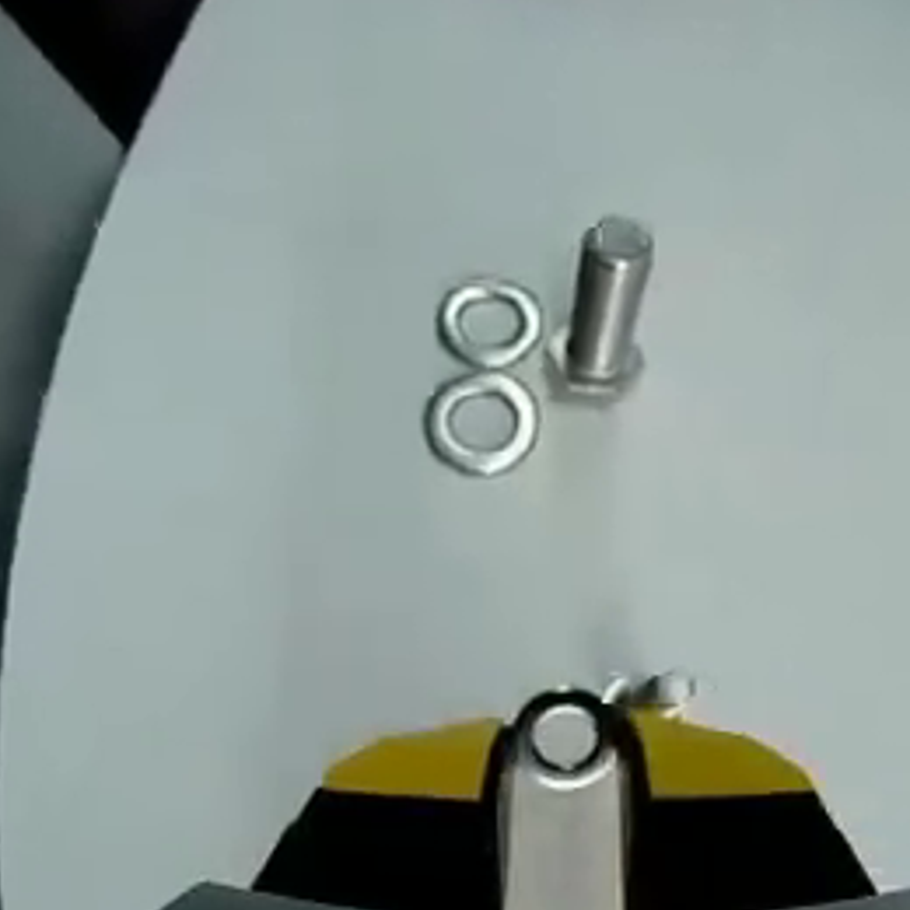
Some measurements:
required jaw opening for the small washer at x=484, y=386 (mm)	35
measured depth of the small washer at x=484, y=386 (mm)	244
